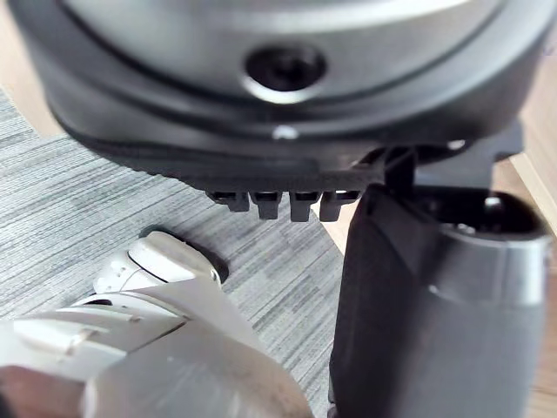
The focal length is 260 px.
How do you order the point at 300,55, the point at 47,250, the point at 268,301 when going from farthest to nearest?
the point at 268,301
the point at 47,250
the point at 300,55

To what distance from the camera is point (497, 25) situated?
0.038 metres

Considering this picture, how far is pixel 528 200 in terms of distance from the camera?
0.324 metres

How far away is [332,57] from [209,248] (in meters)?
0.581

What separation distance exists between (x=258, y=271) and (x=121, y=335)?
0.536 m

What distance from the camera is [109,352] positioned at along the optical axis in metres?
0.080

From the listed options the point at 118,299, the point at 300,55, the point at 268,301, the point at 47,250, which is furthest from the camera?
the point at 268,301

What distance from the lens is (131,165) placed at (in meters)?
0.064

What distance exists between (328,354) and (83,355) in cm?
66.7

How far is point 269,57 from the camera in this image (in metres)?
0.042

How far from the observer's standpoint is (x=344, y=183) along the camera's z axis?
84 mm

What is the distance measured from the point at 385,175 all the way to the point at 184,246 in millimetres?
543

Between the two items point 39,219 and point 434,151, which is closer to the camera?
point 434,151

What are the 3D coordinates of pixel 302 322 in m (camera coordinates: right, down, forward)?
(0.028, 0.241, 0.643)

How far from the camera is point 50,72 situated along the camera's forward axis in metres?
0.044

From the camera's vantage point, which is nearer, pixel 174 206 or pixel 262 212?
pixel 262 212

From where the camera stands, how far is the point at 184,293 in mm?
149

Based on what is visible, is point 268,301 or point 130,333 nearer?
point 130,333

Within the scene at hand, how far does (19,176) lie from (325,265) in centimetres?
66.4

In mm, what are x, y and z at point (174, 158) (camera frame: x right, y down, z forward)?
(-26, -15, 58)

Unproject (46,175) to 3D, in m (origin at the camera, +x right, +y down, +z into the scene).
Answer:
(-0.464, -0.094, 0.489)

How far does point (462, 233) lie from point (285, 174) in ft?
0.139

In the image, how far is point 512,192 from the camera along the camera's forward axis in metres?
0.335
